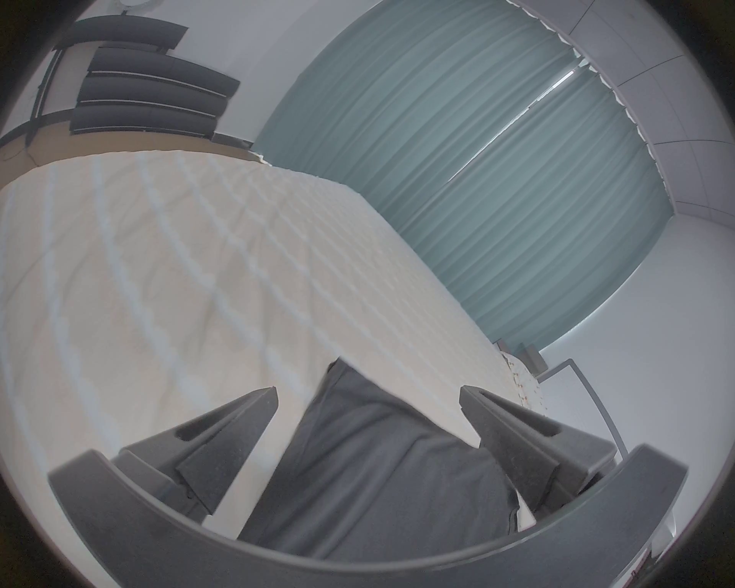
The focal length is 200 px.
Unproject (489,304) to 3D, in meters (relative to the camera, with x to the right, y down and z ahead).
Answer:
(1.002, 0.085, 1.452)

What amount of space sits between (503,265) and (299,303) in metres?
1.561

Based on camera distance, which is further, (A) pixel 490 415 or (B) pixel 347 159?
(B) pixel 347 159

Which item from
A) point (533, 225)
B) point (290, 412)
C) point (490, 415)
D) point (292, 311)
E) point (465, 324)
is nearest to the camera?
point (490, 415)

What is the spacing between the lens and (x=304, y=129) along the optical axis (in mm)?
1357

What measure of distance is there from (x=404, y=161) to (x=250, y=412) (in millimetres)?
1602

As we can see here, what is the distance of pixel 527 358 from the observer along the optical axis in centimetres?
142.2

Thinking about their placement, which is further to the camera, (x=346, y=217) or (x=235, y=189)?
(x=346, y=217)

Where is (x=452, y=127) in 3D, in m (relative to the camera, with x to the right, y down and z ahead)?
(0.613, -1.177, 1.078)

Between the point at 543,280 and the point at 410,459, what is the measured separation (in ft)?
5.643

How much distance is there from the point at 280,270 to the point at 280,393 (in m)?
0.176

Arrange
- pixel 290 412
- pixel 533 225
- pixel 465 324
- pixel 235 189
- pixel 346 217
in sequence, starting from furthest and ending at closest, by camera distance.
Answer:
1. pixel 533 225
2. pixel 465 324
3. pixel 346 217
4. pixel 235 189
5. pixel 290 412

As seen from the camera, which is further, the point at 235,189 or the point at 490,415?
the point at 235,189

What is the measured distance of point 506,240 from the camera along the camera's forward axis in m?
1.249

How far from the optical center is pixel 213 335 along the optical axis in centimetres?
15.9

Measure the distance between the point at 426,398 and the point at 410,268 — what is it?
59.1 centimetres

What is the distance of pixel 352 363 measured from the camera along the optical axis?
269 mm

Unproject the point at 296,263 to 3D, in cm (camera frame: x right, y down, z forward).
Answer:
(-11.5, -5.0, 31.8)

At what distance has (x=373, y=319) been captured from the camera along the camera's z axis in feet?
1.246

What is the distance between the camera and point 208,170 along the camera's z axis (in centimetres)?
27.2

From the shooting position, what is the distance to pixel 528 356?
142.8 centimetres

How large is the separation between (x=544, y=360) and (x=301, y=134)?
2.920 metres

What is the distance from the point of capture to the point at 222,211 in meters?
0.258
